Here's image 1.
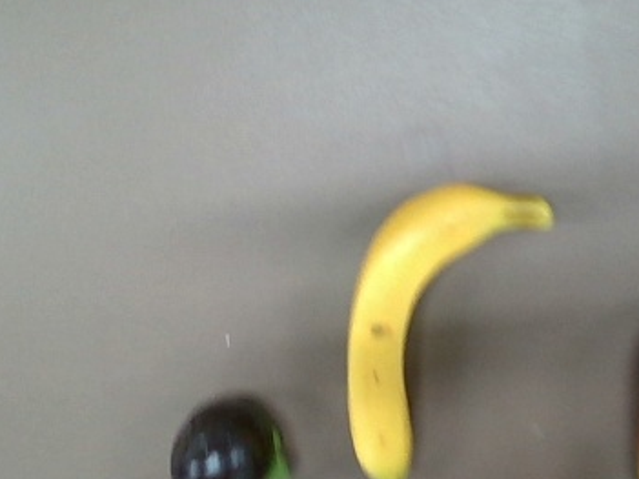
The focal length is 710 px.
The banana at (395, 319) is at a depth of 14.8 inches.
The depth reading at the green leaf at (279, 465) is 16.6 inches.
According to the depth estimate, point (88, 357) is 17.9 inches from the camera.
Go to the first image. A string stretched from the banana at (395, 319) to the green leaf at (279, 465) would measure 4.8 inches.
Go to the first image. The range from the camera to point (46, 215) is 17.4 inches.
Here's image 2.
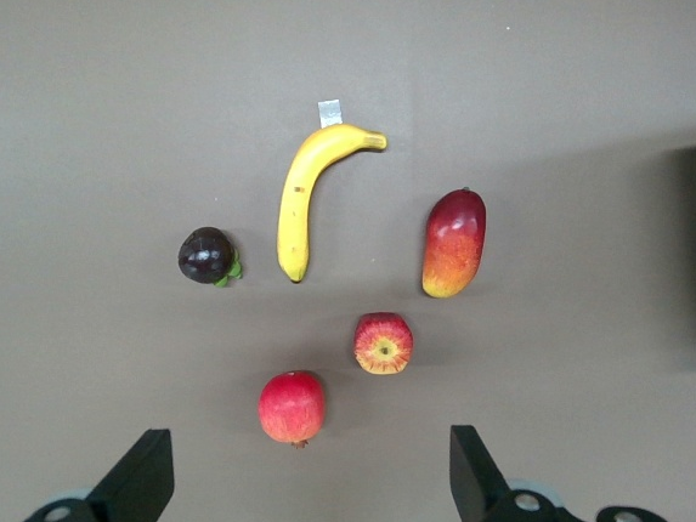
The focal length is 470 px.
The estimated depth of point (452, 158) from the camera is 21.0 inches.
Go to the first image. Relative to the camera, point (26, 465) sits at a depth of 18.9 inches.
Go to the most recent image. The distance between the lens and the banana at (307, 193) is 20.1 inches.
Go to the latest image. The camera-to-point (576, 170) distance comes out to 21.0 inches.
